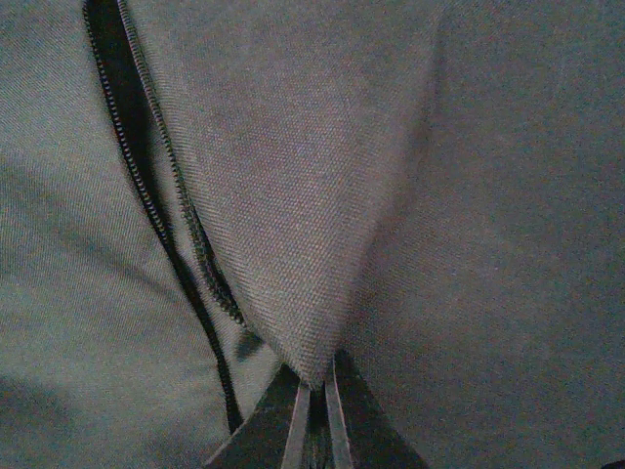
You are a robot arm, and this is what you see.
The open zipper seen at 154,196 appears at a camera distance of fourteen centimetres.
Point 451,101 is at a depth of eighteen centimetres.
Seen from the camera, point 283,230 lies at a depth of ten centimetres.
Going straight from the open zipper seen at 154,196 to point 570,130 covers nineteen centimetres.
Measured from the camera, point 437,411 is fifteen centimetres away.
